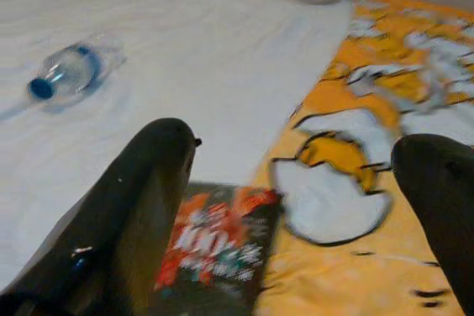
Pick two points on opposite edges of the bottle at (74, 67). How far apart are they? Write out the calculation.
Physical size ≈ 6.8 cm
Edges: (65, 48), (84, 89)
Size in the image = √((84 − 65)² + (89 − 48)²) = 45 px
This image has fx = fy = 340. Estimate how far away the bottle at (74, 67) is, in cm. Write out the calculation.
Distance = focal length × physical size ÷ size in the image = 340 × 6.8 ÷ 45 = 51.4 cm
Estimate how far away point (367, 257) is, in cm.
29.4
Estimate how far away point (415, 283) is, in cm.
27.0
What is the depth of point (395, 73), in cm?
66.1
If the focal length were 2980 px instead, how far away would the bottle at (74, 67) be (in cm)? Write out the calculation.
Distance = focal length × physical size ÷ size in the image = 2980 × 6.8 ÷ 45 = 450.3 cm
